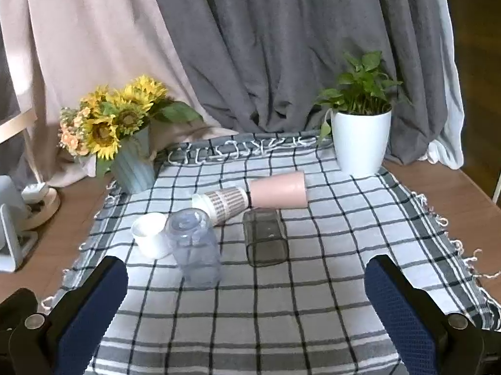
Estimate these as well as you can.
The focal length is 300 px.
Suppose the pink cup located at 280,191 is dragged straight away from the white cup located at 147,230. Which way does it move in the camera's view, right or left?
right
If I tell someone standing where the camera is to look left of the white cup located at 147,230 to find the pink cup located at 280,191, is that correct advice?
no
